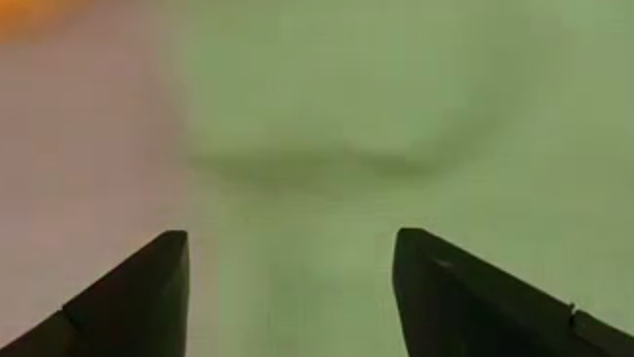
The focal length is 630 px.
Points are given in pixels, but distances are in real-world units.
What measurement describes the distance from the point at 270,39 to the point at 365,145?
0.144 feet

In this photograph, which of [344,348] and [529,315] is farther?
[344,348]

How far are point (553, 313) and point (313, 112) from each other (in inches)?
5.00

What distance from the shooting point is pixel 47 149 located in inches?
7.70

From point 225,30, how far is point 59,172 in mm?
71

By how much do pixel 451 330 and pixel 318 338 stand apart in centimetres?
13.1

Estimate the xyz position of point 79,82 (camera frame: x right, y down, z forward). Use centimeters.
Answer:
(-7.6, -3.1, 19.3)

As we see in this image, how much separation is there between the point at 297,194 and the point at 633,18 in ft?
0.364

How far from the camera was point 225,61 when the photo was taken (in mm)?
194

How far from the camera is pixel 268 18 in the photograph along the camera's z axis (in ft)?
0.631

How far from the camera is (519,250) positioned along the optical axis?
20.7 centimetres

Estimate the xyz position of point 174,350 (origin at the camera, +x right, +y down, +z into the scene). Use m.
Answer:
(-0.021, 0.026, 0.093)

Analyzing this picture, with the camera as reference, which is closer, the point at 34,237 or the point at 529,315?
the point at 529,315

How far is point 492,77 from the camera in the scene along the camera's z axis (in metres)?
0.198

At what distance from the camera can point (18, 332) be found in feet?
0.672

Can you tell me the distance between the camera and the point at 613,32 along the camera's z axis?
0.197m

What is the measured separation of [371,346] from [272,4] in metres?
0.113

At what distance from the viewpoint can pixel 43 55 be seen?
0.626 ft

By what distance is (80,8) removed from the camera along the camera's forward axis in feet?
0.618

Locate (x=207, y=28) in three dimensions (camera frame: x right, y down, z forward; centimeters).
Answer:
(-3.4, -4.7, 19.2)
